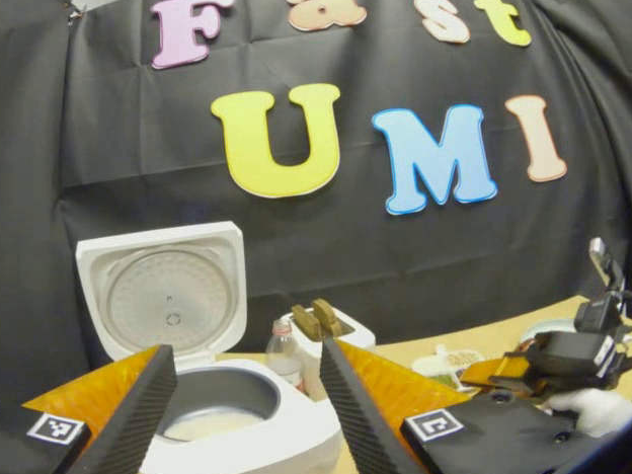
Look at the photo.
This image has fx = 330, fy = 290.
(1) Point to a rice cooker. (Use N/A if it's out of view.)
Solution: (244,441)
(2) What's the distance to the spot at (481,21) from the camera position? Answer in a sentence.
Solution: The spot at (481,21) lies at roughly 0.808 m from the camera.
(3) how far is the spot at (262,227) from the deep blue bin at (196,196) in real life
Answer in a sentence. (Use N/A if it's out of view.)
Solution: N/A
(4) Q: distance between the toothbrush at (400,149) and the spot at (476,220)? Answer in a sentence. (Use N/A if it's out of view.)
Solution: N/A
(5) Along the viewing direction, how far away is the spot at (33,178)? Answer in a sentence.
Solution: The spot at (33,178) appears at a camera distance of 0.637 m.
